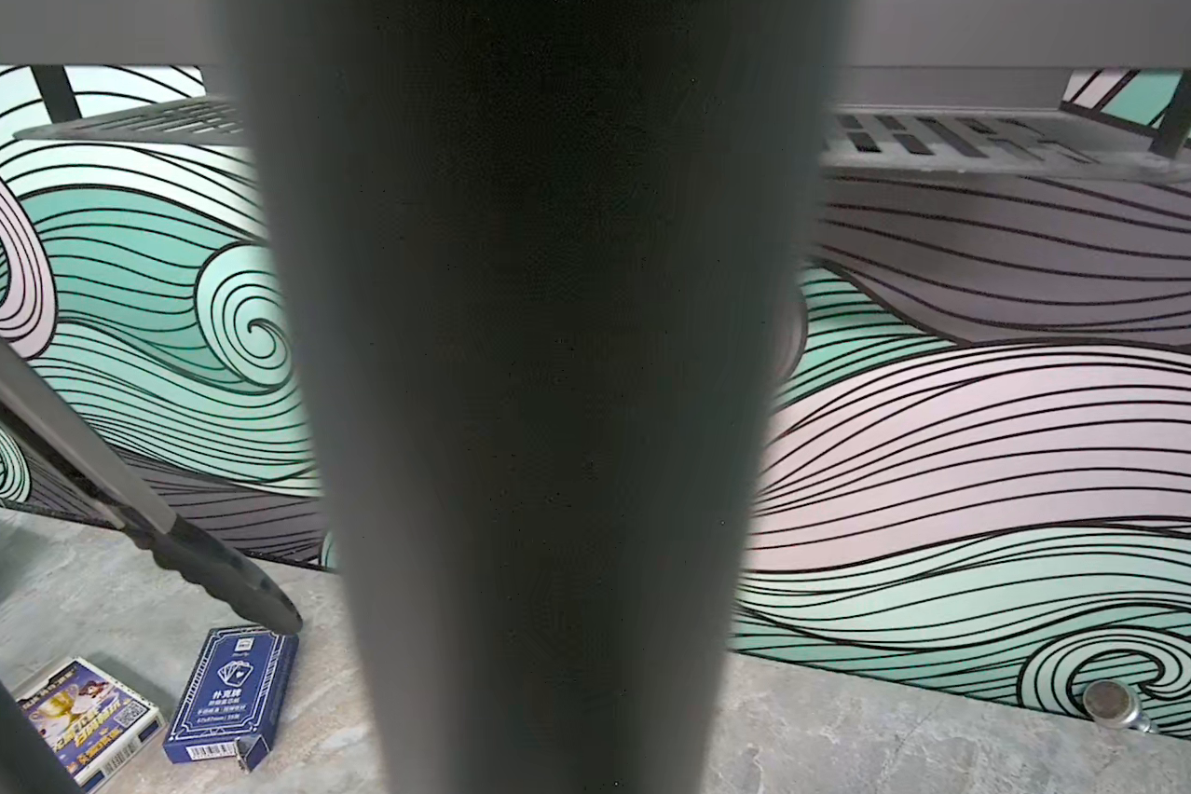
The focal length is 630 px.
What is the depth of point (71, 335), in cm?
52.6
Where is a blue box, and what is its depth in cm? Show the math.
Pixel: (227, 716)
Endpoints: (187, 687), (280, 711)
Span in pixels = √((280 − 187)² + (711 − 687)²) = 96 px
Real span ≈ 6.5 cm
Distance from the camera = focal length × real span / span in pixels = 630 × 6.5 / 96 = 42.7 cm
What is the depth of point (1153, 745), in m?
0.394
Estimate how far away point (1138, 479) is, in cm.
34.8
